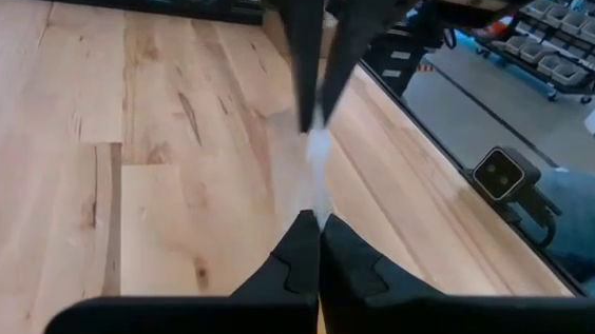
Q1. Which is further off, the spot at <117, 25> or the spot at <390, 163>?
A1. spot at <117, 25>

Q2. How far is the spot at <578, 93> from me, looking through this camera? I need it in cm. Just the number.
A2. 269.9

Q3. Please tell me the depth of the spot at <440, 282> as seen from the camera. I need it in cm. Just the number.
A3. 27.7

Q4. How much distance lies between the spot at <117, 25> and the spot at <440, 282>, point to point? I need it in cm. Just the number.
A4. 50.5

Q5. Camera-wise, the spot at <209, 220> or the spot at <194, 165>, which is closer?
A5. spot at <209, 220>

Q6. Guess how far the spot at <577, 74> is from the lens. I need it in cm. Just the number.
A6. 263.0

